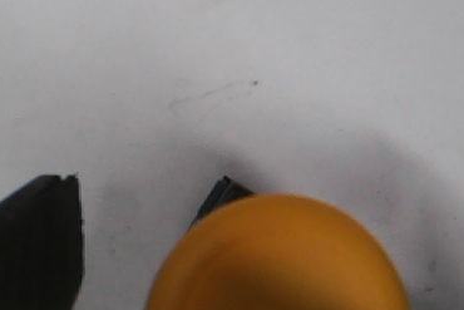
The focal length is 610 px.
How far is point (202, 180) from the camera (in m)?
0.17
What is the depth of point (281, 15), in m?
0.18
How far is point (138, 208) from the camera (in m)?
0.16
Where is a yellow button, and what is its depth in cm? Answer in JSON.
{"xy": [277, 303], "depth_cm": 8.8}
